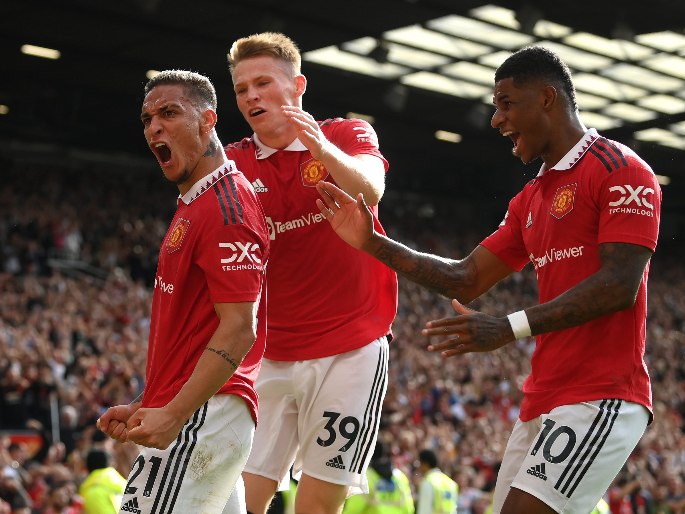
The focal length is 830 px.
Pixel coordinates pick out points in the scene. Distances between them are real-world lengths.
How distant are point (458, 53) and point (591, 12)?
330 centimetres

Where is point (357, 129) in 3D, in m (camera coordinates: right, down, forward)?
(0.08, -0.65, 4.22)

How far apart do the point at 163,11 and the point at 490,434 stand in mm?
10846

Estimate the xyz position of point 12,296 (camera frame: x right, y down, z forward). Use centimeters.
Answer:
(-568, 68, 1417)

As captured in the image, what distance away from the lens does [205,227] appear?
316cm

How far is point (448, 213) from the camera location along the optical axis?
32.8 metres

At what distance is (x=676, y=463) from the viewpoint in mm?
16274

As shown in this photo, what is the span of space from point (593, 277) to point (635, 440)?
68 centimetres

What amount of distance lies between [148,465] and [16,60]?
19876mm

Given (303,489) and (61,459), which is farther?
(61,459)

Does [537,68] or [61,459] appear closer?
[537,68]

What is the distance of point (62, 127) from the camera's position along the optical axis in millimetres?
23419

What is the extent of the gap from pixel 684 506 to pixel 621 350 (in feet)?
38.5

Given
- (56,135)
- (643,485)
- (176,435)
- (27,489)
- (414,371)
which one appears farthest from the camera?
(56,135)

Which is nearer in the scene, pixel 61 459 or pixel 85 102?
pixel 61 459

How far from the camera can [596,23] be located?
60.1 feet

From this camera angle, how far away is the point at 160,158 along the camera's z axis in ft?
11.3

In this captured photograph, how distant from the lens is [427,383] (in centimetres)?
1714

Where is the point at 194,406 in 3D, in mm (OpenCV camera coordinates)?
(-532, 538, 2964)

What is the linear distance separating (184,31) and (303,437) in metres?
15.9

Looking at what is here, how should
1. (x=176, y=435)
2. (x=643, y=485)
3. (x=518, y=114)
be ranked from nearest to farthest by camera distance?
(x=176, y=435) < (x=518, y=114) < (x=643, y=485)

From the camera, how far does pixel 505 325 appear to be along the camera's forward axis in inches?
128

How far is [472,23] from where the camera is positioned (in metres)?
18.2
